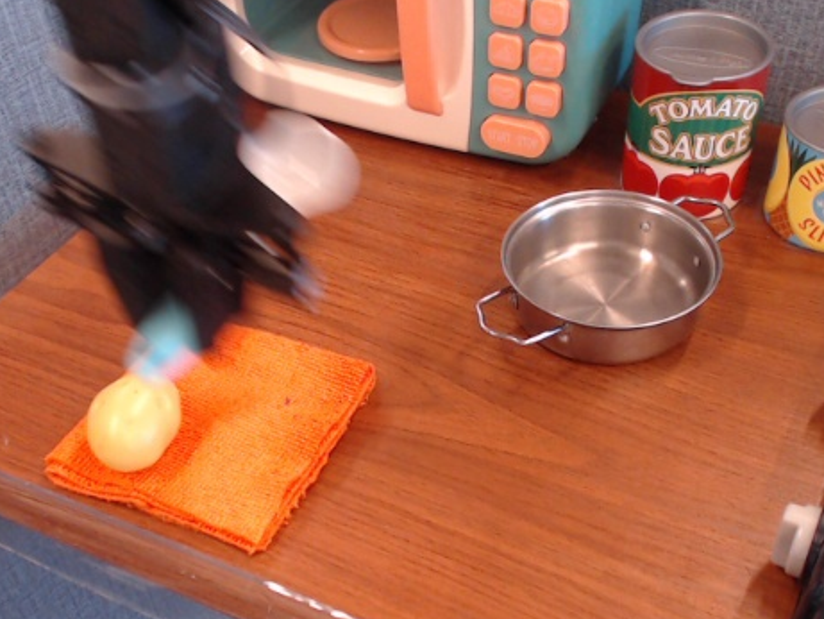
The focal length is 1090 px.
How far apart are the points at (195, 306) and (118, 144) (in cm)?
6.3
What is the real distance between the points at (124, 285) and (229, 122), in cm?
7.1
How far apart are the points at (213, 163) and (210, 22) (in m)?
0.053
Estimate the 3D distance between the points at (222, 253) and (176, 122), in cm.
4.7
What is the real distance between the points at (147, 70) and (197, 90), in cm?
1.6
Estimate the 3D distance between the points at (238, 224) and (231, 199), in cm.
1.2
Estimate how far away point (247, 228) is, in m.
0.336
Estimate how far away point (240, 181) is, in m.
0.349
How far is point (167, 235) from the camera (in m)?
0.360
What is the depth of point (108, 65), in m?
0.303
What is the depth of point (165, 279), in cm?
39.6
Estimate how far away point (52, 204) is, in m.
0.374
